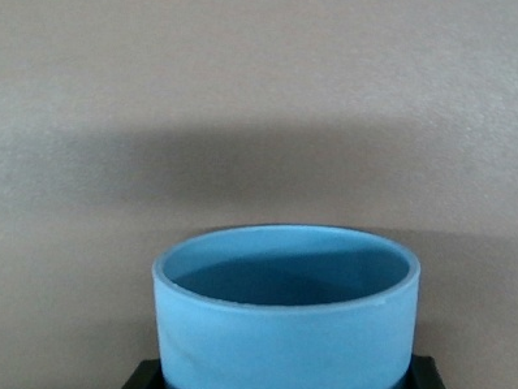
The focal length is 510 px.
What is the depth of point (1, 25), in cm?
18.5
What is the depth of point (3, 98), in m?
0.188
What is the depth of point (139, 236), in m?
0.189
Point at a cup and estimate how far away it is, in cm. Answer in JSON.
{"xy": [286, 320], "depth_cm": 12.2}
